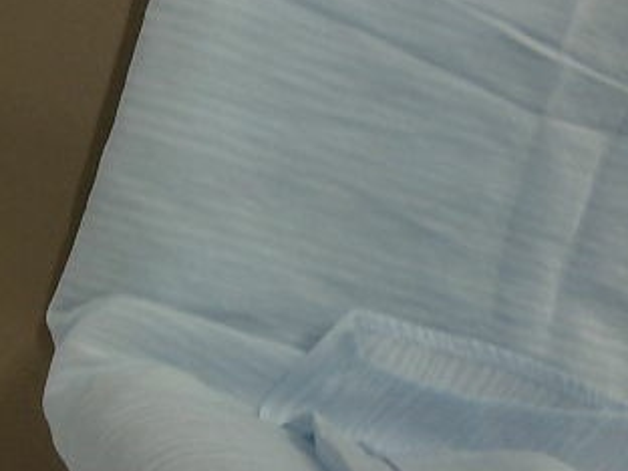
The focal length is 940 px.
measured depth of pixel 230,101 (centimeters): 34.3
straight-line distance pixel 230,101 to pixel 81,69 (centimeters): 5.6
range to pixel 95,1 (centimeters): 32.8
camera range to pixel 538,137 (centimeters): 37.7
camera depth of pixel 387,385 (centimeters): 36.5
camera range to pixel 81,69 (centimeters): 32.9
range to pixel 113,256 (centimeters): 33.6
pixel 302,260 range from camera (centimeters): 35.4
